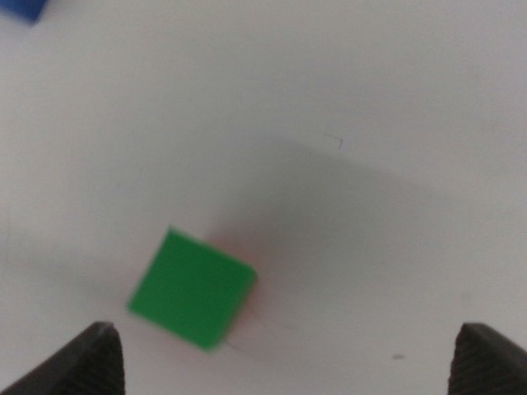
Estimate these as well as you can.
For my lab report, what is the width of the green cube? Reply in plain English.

Edge to edge, the green cube spans 5.0cm.

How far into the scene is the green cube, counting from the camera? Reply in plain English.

The camera sees the green cube at a depth of 28.3cm.

